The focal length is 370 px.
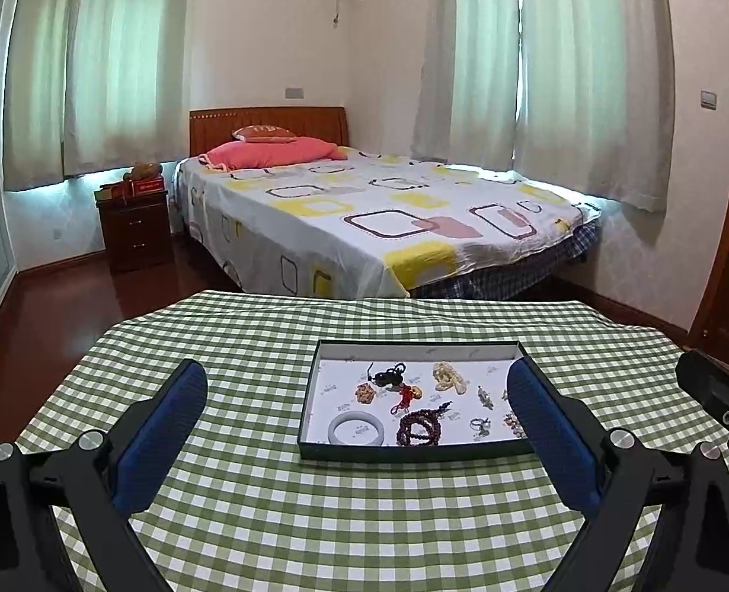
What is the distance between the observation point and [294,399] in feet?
1.616

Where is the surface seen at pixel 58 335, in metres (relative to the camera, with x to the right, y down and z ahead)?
(-1.477, 0.236, 1.305)

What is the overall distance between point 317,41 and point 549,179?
7.204 feet

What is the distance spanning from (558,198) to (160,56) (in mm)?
2560

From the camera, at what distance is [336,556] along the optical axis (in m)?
0.290

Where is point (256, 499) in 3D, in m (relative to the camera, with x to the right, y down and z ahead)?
(-0.116, 0.226, 0.343)

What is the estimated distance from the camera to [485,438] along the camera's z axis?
1.410 feet

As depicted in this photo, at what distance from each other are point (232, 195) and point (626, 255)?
1926 mm

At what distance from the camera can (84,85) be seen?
145.3 centimetres

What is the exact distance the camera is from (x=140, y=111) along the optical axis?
182.8 centimetres

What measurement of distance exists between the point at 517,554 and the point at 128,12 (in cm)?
289.6

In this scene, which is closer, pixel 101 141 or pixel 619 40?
pixel 619 40

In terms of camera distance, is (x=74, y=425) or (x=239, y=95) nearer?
(x=74, y=425)

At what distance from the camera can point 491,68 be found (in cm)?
169.7

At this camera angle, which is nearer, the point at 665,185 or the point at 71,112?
the point at 665,185

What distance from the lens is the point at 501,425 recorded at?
1.474ft

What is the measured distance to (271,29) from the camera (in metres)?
2.211

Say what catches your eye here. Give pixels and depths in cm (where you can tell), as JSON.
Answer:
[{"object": "dark nightstand", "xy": [133, 228], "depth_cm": 186.0}, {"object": "red tassel charm", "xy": [406, 395], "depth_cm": 50.0}, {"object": "green checked tablecloth", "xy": [358, 530], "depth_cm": 31.9}, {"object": "bed", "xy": [388, 216], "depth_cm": 108.4}, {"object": "dark bead bracelet", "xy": [416, 428]}, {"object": "pale jade bangle", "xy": [357, 429]}]
